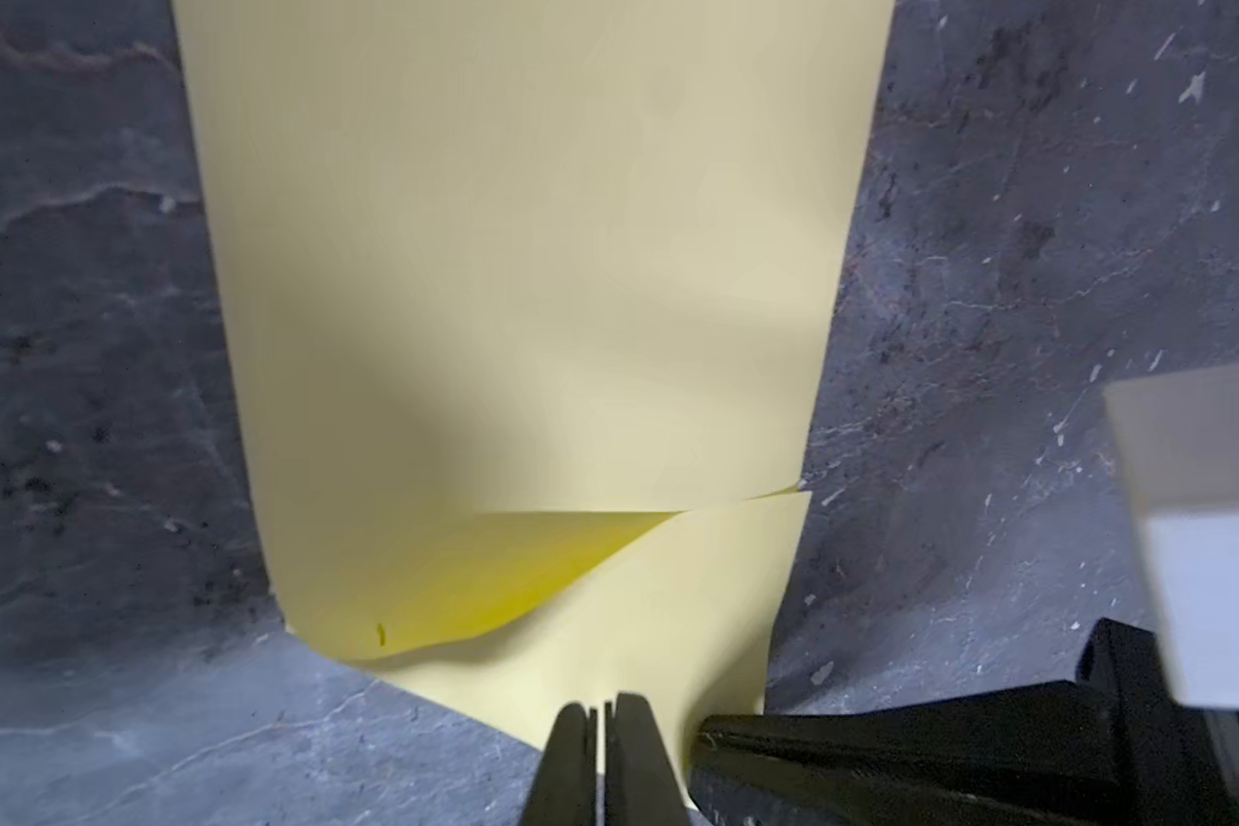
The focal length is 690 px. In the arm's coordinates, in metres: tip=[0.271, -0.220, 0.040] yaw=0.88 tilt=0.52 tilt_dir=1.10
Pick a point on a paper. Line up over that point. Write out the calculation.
Paper: pixel (533, 18)
Going straight down, the gripper lands at: (511, 617)
Error right in the picture ≈ 0.007 m
Error up in the picture ≈ 0.087 m
Picture right, in the arm's axes = (cos(yaw), sin(yaw)) = (cos(0.88), sin(0.88)) = (0.637, 0.771)
Picture up, in the arm's axes = (-sin(yaw), cos(yaw)) = (-0.771, 0.637)
Move = error right * picture right + error up * picture up = 0.007 * (0.637, 0.771) + 0.087 * (-0.771, 0.637) = (-0.063, 0.061) m
Goal = tip + move = (0.271, -0.220) + (-0.063, 0.061) = (0.208, -0.159) m
Length of the move = sqrt((-0.063)^2 + 0.061^2) = 0.088 m
Already lined up (within 0.02 m)? 0.088 >= 0.02, so no
